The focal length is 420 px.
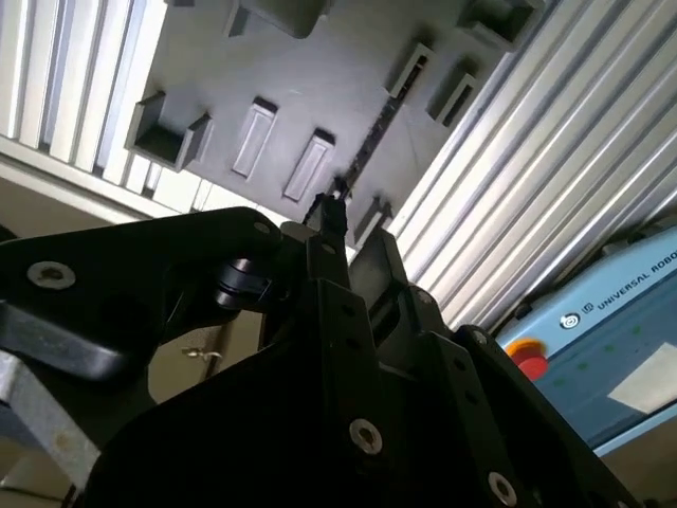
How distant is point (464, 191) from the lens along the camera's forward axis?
33.6 cm

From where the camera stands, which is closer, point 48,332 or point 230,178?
point 48,332

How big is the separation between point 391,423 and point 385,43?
0.267m

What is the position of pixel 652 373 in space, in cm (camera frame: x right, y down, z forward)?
(30.4, 11.6, 40.0)

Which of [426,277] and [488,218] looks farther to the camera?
[426,277]

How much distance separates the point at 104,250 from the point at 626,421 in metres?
0.531

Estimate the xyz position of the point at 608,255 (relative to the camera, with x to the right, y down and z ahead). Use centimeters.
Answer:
(21.9, 0.2, 33.5)

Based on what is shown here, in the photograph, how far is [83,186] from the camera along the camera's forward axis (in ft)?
1.110

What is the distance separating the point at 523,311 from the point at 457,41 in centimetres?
23.3

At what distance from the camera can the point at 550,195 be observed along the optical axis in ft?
1.107

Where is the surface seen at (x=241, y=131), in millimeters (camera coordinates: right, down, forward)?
(-68, -86, 296)

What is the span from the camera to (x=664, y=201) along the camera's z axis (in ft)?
1.117

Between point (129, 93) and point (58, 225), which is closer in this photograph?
point (129, 93)

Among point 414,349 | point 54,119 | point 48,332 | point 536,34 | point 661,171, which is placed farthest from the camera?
point 661,171

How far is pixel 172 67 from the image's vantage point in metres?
0.282

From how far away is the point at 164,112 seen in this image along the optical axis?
11.71 inches

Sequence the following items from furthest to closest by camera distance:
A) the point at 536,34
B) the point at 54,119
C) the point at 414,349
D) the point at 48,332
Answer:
the point at 54,119 > the point at 536,34 > the point at 414,349 > the point at 48,332

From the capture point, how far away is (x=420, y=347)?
0.098m

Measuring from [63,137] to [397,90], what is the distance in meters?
0.249

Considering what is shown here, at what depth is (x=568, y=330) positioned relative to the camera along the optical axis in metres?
0.362

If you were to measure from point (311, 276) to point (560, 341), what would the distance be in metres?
0.343

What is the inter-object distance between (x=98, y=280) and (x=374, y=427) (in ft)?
0.172

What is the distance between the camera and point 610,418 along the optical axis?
1.420 feet
